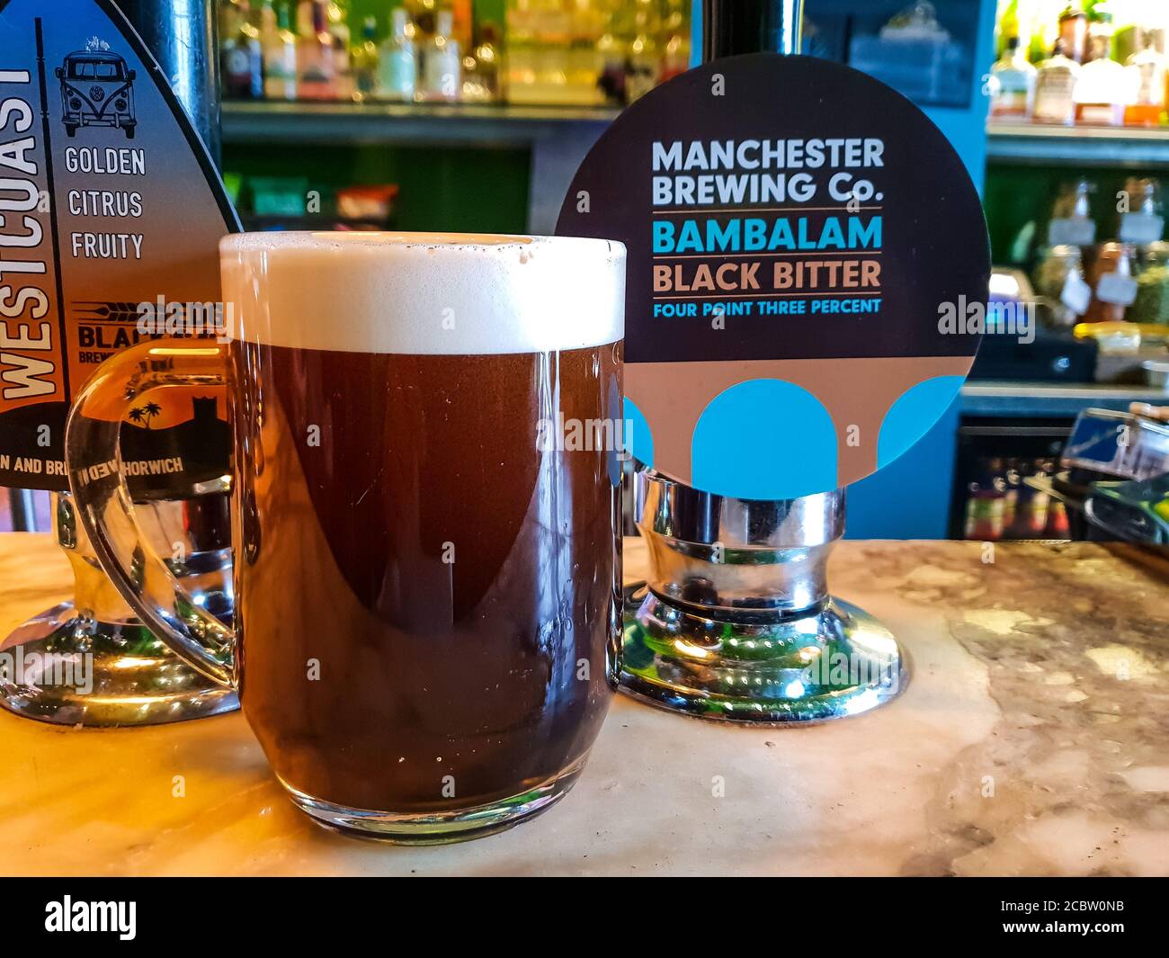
[INFO] required jaw opening for the glass handle at x=120, y=508: 0.034 metres.
[INFO] the white foam head at x=423, y=291 measured length: 0.083 metres.
[INFO] the beer glass at x=398, y=518 z distance from camera: 0.333 metres.
